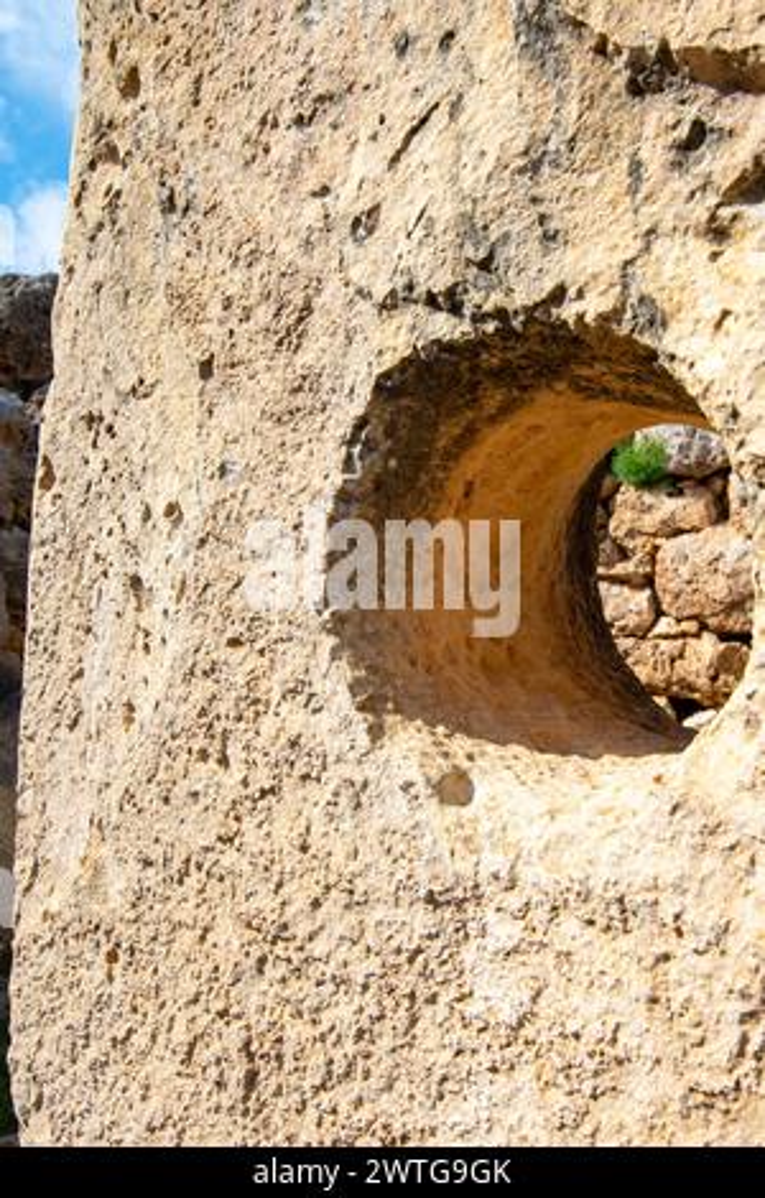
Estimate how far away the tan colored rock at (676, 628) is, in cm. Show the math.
Edges: (653, 626), (704, 630)
Actual span ≈ 19.8 cm
Span in the image = sqrt((704 - 653)^2 + (630 - 626)^2) = 51 px
Focal length ≈ 1470 px
Depth = focal length * actual span / span in the image = 1470 * 19.8 / 51 = 570.7 cm
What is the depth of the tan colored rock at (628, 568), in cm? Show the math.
Edges: (597, 579), (653, 566)
Actual span ≈ 23.0 cm
Span in the image = sqrt((653 - 597)^2 + (579 - 566)^2) = 57 px
Depth = focal length * actual span / span in the image = 1470 * 23.0 / 57 = 593.2 cm
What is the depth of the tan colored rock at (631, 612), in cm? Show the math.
Edges: (602, 605), (657, 605)
Actual span ≈ 22.0 cm
Span in the image = 657 - 602 = 55 px
Depth = focal length * actual span / span in the image = 1470 * 22.0 / 55 = 588.0 cm
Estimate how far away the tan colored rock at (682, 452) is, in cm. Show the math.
Edges: (635, 437), (723, 444)
Actual span ≈ 34.0 cm
Span in the image = sqrt((723 - 635)^2 + (444 - 437)^2) = 88 px
Depth = focal length * actual span / span in the image = 1470 * 34.0 / 88 = 568.0 cm
